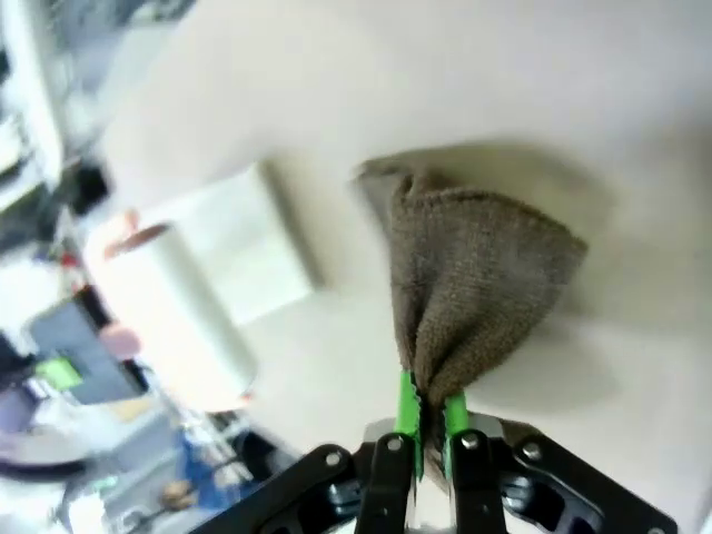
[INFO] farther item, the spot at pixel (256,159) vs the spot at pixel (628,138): the spot at pixel (256,159)
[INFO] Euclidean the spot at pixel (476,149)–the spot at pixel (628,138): 0.07m
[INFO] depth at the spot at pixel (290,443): 0.64m
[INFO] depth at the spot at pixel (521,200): 0.16m
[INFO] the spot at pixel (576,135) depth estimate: 0.13m
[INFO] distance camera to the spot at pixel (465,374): 0.13m
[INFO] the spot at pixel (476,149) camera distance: 0.16m
